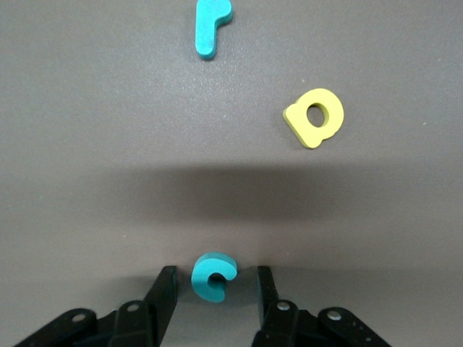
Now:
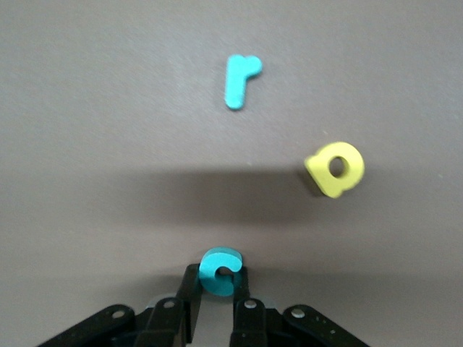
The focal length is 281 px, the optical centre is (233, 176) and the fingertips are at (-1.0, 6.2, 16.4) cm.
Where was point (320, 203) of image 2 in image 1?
[301, 156]
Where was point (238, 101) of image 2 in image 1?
[209, 47]
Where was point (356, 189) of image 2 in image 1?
[336, 136]
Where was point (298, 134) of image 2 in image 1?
[274, 83]
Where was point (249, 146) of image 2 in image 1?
[224, 98]
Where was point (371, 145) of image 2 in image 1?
[351, 91]
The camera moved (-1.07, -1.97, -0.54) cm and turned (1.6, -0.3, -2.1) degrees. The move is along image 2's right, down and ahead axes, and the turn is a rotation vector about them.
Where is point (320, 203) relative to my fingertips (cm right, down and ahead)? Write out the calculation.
In image 1: (301, 156)
Lens distortion: small
Without the rotation = (301, 156) rotated by (-1.6, 0.3, 2.1) degrees = (303, 166)
Disparity in y = 166 - 203 = -37 px
Pixels from centre = 166 - 176 = -10 px
Depth = (focal length * move down - pixels from centre * move ahead) / disparity = (281 * (-1.97) - (-10) * (-0.54)) / (-37) = (-553.57 - 5.4) / (-37) = -558.97 / (-37) = 15.1 cm
Right of the camera = (x - centre x) * depth / focal length = (320 - 233) * 15.1 / 281 = 4.7 cm
Down from the camera = (y - centre y) * depth / focal length = (203 - 176) * 15.1 / 281 = 1.5 cm
From the fingertips = (right, down, depth) - fingertips = (4.7, 1.5, 15.1) - (-1.0, 6.2, 16.4) = (5.7, -4.7, -1.3) cm
If I closed now, would that point be between the fingertips? no
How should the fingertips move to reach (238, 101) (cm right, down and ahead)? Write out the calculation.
In image 1: (209, 47)
Lens distortion: small
Without the rotation = (209, 47) rotated by (-1.6, 0.3, 2.1) degrees = (215, 56)
Disparity in y = 56 - 101 = -45 px
Pixels from centre = 56 - 176 = -120 px
Depth = (focal length * move down - pixels from centre * move ahead) / disparity = (281 * (-1.97) - (-120) * (-0.54)) / (-45) = (-553.57 - 64.8) / (-45) = -618.37 / (-45) = 13.7 cm
Right of the camera = (x - centre x) * depth / focal length = (238 - 233) * 13.7 / 281 = 0.2 cm
Down from the camera = (y - centre y) * depth / focal length = (101 - 176) * 13.7 / 281 = -3.7 cm
From the fingertips = (right, down, depth) - fingertips = (0.2, -3.7, 13.7) - (-1.0, 6.2, 16.4) = (1.2, -9.9, -2.7) cm
If I closed now, would that point be between the fingertips? no
